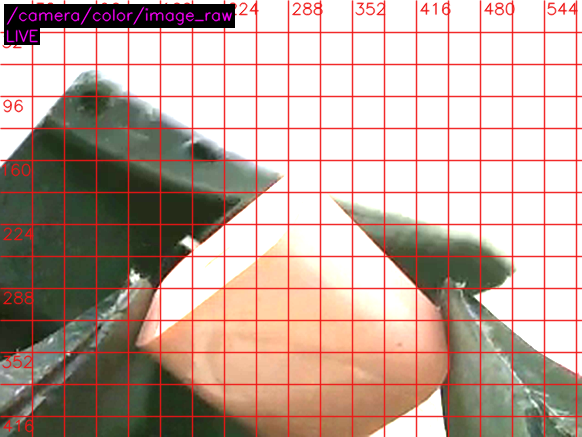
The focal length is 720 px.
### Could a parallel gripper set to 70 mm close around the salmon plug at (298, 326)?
yes

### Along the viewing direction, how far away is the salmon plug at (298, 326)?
123 mm

